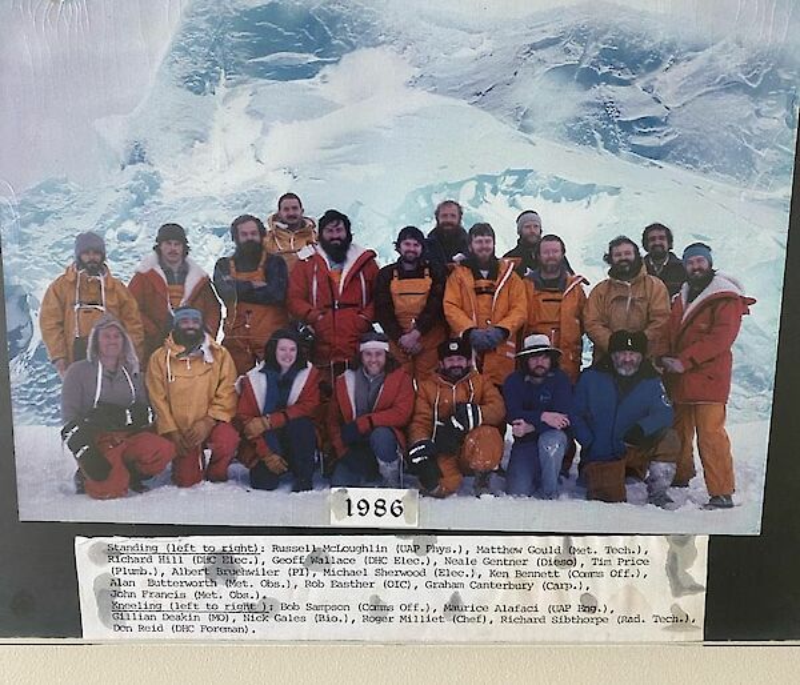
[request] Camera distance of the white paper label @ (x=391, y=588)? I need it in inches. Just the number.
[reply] 17.2
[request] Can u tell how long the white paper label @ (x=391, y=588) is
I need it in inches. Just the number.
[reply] 8.2
